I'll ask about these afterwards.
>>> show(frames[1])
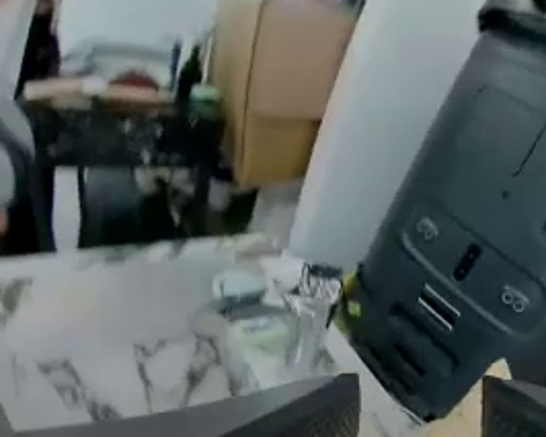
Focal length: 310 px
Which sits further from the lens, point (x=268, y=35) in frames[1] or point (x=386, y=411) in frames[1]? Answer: Point (x=268, y=35) in frames[1].
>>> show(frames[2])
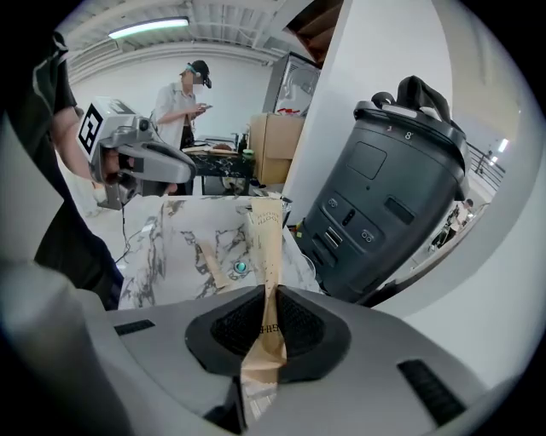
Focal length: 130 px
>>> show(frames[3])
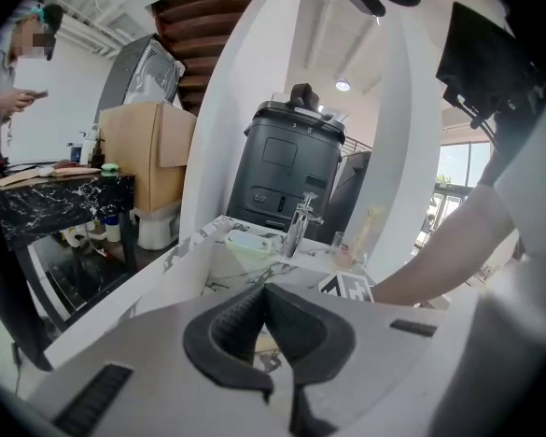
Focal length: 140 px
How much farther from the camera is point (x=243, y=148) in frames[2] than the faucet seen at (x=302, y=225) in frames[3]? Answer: 58.9 cm.
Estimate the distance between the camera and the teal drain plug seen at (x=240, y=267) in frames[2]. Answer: About 46.4 cm.
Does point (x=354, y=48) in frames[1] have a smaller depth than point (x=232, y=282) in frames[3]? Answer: No.
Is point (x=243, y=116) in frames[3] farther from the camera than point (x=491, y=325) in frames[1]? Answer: Yes.
